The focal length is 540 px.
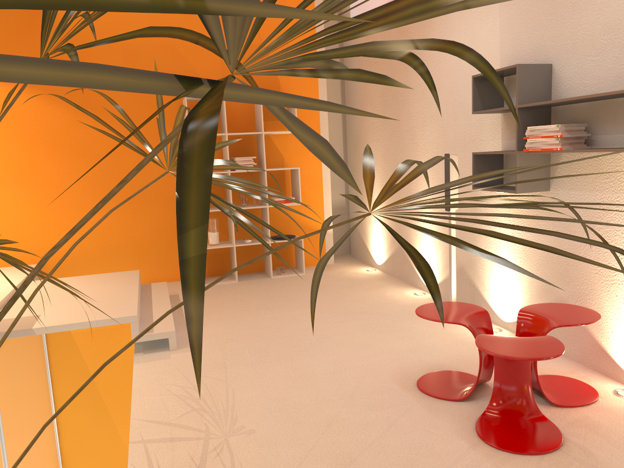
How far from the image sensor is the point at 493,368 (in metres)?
3.03

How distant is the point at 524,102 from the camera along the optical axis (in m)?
3.33

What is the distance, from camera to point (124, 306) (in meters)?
4.05

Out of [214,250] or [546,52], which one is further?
[214,250]

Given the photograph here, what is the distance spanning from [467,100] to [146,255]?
375 cm

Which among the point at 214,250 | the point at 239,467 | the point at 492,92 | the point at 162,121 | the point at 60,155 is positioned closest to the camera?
the point at 162,121

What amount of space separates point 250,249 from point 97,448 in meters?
2.83

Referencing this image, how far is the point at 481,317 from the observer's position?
9.90ft

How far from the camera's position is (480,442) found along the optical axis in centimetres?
252

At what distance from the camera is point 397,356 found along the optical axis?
11.8ft

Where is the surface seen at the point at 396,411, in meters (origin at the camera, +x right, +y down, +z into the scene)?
(0.45, 0.94, 2.86)

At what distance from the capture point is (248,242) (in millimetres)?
5967

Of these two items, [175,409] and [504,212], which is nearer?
[175,409]

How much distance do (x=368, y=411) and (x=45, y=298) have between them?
2.95 meters

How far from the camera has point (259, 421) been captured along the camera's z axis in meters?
2.82

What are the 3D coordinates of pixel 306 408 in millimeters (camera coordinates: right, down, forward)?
(-32, 951, 2942)

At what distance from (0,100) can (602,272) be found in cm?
553

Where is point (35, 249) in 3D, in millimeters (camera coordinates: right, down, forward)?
(-2907, 163, 5671)

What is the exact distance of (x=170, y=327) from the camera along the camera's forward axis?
157 inches

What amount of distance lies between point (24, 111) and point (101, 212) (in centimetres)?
126

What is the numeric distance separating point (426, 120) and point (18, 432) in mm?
4412

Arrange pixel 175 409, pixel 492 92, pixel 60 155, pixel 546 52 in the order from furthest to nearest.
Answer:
pixel 60 155
pixel 492 92
pixel 546 52
pixel 175 409
